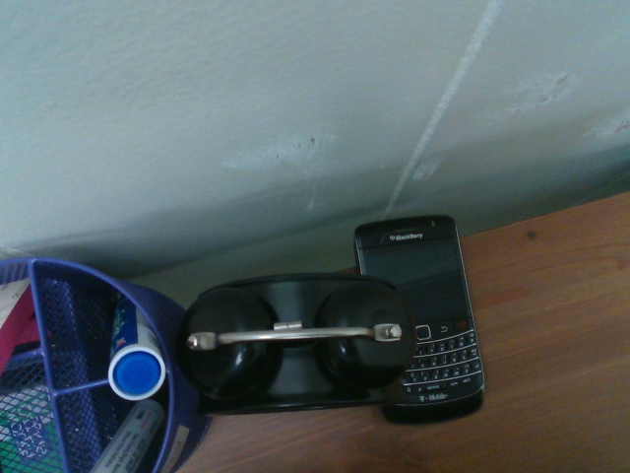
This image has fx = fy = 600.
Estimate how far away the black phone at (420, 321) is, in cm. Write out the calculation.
Real span ≈ 11.0 cm
Opposite edges: (402, 218), (438, 420)
Apparent span = √((438 − 402)² + (420 − 218)²) = 205 px
Depth = focal length × real span ÷ apparent span = 600 × 11.0 ÷ 205 = 32.2 cm
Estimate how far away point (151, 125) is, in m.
0.17
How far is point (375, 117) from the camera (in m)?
0.22
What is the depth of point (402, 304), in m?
0.24
